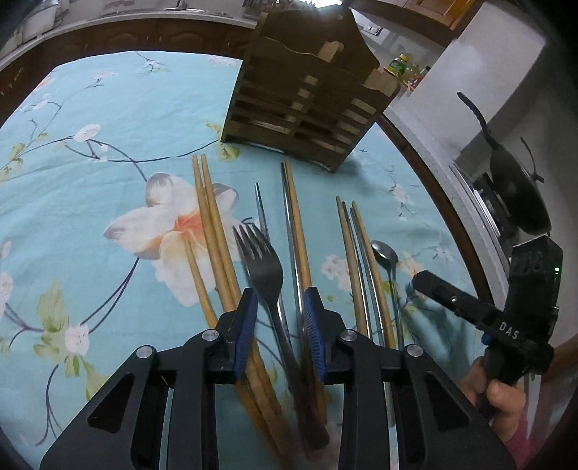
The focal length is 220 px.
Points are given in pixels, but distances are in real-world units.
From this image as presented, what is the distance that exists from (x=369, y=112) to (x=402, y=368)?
0.218m

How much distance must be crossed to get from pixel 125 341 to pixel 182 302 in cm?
4.5

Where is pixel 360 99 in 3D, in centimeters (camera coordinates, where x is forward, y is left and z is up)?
(17.4, -7.9, 13.1)

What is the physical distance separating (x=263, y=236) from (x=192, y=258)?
0.179 feet

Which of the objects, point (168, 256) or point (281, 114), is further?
point (281, 114)

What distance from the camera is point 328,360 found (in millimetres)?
68

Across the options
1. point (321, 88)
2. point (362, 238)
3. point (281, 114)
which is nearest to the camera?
point (321, 88)

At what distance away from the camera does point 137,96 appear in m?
0.202

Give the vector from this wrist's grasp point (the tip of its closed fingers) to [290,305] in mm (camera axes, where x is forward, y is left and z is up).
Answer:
(18, -9, -12)

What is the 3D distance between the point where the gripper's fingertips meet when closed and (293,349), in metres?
0.040

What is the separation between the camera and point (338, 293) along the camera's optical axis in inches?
6.68

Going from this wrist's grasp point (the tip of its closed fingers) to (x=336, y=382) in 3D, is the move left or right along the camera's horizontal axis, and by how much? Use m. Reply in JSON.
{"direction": "right", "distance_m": 0.021}

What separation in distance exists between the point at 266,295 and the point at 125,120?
230mm

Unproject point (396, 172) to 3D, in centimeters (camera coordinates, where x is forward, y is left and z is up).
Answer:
(34.4, -20.9, 11.4)

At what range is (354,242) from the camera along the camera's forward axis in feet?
0.674

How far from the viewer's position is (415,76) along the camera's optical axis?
0.751 meters

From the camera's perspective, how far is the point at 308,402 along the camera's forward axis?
0.377 ft

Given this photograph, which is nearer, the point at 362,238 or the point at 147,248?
the point at 147,248

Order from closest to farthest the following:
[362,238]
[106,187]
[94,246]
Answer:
[94,246] → [106,187] → [362,238]

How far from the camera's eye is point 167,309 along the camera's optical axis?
116 millimetres

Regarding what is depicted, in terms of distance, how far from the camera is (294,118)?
0.195 m

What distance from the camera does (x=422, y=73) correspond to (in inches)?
28.08

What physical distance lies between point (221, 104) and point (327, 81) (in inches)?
6.00

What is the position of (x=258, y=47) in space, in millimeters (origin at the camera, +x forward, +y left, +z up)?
(130, 16, 151)

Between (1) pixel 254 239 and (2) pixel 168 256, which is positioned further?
(1) pixel 254 239

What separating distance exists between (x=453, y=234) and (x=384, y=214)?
0.245 metres

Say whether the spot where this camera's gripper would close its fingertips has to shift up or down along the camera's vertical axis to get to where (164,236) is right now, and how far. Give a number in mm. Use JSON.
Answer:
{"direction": "up", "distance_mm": 35}
